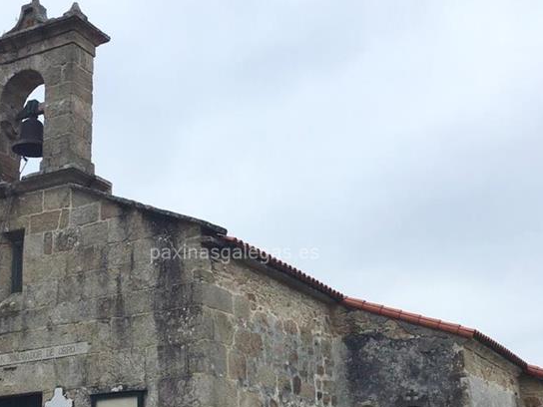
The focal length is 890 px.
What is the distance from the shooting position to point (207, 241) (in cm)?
1060

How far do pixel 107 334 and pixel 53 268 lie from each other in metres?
1.34

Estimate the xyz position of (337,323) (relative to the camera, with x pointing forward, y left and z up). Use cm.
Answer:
(1324, -98, -179)

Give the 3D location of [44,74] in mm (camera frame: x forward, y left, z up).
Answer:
(12461, 3172, 1801)

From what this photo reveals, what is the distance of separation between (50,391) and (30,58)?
15.7 feet

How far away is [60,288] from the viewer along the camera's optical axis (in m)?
11.3

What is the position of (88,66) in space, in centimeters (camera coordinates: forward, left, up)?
(1253, 257, 192)

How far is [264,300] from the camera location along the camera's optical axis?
11.6m

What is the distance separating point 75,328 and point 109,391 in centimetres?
102

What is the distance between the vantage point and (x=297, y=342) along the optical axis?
12203 mm

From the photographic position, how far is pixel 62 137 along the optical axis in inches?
472

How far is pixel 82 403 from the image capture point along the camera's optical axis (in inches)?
418

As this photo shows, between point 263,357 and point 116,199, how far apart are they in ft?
9.02

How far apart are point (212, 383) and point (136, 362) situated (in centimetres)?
100

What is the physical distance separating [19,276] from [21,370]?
4.53 ft

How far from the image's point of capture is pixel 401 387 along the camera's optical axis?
12415mm

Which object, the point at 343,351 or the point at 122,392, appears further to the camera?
the point at 343,351

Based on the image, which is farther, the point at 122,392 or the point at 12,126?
the point at 12,126

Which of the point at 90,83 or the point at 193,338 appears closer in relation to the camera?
the point at 193,338

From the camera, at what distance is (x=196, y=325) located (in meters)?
10.3

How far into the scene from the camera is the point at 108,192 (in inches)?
478
